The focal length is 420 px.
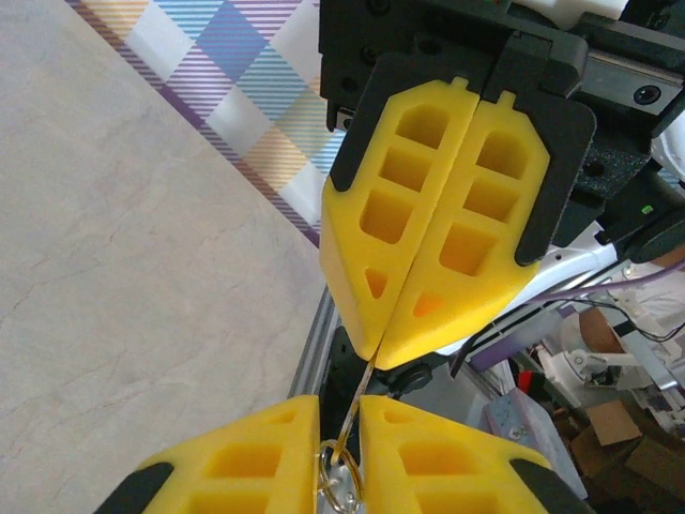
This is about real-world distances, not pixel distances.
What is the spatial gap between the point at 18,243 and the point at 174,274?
0.464ft

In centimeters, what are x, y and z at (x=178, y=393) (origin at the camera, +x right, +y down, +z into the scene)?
(-13.8, 11.8, 36.4)

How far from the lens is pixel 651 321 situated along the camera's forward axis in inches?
27.94

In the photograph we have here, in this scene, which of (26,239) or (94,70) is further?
(94,70)

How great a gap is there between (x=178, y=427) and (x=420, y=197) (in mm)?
331

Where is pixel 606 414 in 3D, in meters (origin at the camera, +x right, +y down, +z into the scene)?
(1.605, 0.930, 2.471)

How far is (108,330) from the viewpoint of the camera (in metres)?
0.351

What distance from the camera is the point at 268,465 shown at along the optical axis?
0.073m

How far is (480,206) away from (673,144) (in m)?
0.287

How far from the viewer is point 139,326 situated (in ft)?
1.231

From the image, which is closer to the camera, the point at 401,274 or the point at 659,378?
the point at 401,274

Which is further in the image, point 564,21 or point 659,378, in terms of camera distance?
point 659,378

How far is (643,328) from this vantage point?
71.4 centimetres

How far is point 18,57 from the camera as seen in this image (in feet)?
1.534

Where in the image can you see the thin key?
(351, 413)

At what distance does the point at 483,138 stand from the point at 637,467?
9.843ft

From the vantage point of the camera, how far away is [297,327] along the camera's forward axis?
547mm

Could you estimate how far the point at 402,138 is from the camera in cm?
9.5
